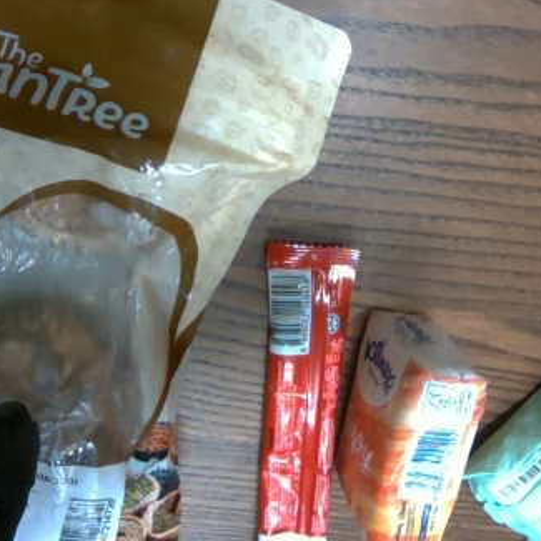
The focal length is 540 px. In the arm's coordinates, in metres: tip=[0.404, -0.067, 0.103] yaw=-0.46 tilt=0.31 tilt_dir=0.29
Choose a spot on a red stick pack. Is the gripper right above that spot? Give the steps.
Red stick pack: pixel (308, 268)
Spot straight below the gripper: (241, 263)
Offset right in the image: about 0.023 m
Offset up in the image: about -0.001 m
Image right, in the arm's axes = (cos(yaw), sin(yaw)) = (cos(-0.46), sin(-0.46)) = (0.896, -0.444)
Image up, in the arm's axes = (-sin(yaw), cos(yaw)) = (0.444, 0.896)
Move = offset right * image right + offset up * image up = 0.023 * (0.896, -0.444) + (-0.001) * (0.444, 0.896) = (0.020, -0.011) m
Target = tip + move = (0.404, -0.067) + (0.020, -0.011) = (0.424, -0.078) m
Length of the move = sqrt(0.020^2 + (-0.011)^2) = 0.023 m
Lined up (within 0.02 m)? 0.023 >= 0.02, so no
